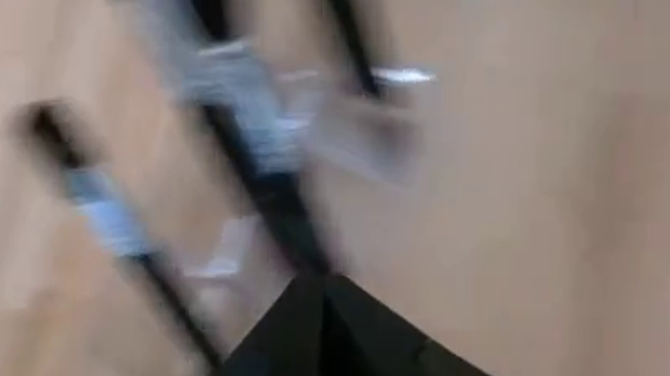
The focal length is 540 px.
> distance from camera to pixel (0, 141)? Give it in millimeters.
The camera is 254 millimetres from pixel (0, 141).
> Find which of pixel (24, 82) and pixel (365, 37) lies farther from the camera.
Pixel (24, 82) is farther.
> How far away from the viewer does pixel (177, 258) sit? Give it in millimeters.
Close to 234 millimetres.
